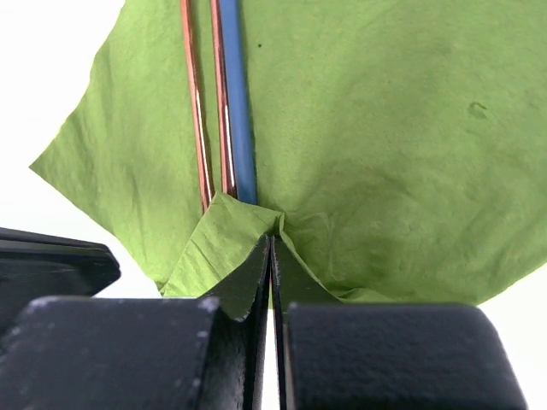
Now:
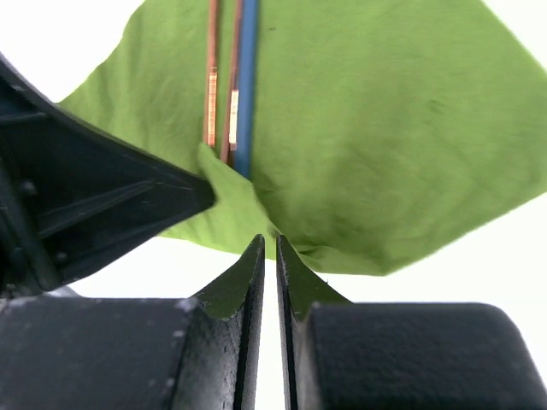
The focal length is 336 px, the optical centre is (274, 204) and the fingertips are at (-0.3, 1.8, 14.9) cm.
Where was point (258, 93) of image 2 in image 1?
[254, 122]
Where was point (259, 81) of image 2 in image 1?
[253, 107]
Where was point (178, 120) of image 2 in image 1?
[167, 164]
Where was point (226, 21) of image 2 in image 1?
[203, 44]
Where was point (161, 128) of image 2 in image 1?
[150, 176]
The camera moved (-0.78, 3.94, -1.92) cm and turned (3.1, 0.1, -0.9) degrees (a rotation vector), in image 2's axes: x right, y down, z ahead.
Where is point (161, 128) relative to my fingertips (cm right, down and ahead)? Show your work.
In image 1: (150, 176)
Lens distortion: small
With the camera's turn undone = (150, 176) rotated by (-3.1, -0.1, 0.9) degrees = (150, 192)
Shift in y = 192 − 128 = 64 px
Pixels from centre = 192 − 204 = -12 px
Depth = (focal length × move down − pixels from centre × move ahead) / shift = (336 × 3.94 − (-12) × (-1.92)) / 64 = (1323.84 − 23.04) / 64 = 1300.8 / 64 = 20.3 cm
Right of the camera = (x − centre x) × depth / focal length = (161 − 274) × 20.3 / 336 = -6.8 cm
Down from the camera = (y − centre y) × depth / focal length = (128 − 204) × 20.3 / 336 = -4.6 cm
From the fingertips = (right, down, depth) − fingertips = (-6.8, -4.6, 20.3) − (-0.3, 1.8, 14.9) = (-6.5, -6.4, 5.4) cm
Between the fingers? no
